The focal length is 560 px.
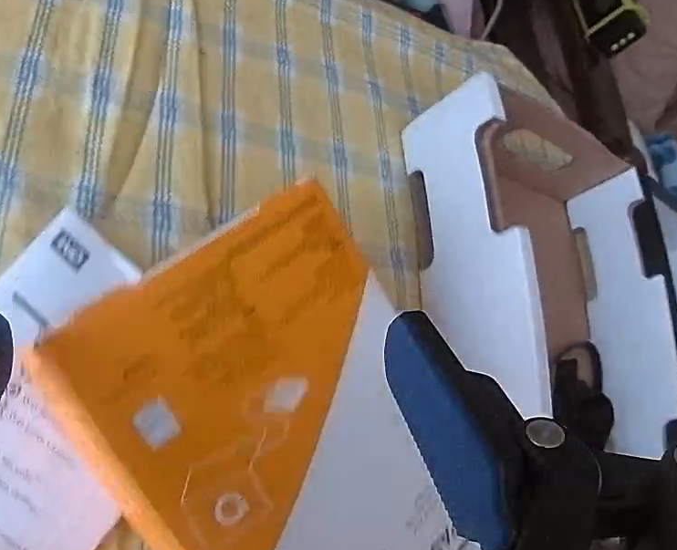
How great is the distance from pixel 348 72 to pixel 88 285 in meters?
0.181

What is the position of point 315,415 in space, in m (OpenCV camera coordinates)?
(-0.005, 0.040, 0.157)

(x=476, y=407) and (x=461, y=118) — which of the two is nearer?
(x=476, y=407)

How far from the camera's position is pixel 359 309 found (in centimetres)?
17.6

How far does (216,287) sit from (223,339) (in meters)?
0.014

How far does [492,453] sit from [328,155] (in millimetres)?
196

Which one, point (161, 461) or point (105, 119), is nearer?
point (161, 461)

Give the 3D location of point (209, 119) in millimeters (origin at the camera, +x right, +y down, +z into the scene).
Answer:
(-52, -63, 218)

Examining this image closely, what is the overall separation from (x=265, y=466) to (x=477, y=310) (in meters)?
0.122

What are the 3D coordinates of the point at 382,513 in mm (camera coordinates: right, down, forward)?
(17, 74, 165)

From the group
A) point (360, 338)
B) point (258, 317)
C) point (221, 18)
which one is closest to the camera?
point (258, 317)

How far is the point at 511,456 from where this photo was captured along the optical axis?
0.080 meters

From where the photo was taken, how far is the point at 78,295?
16.0 centimetres

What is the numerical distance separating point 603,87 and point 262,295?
641mm

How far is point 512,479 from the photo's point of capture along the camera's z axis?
0.253 feet

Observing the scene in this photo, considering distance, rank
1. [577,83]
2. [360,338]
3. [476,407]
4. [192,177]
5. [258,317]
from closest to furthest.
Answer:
[476,407] < [258,317] < [360,338] < [192,177] < [577,83]

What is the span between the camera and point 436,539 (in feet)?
0.585

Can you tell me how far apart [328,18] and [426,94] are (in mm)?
75

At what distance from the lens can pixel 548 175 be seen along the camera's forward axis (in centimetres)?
34.9

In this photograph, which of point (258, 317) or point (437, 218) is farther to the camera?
point (437, 218)

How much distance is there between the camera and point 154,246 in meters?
0.189

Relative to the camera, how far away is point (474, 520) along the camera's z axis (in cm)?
7.9

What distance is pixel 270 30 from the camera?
255 mm
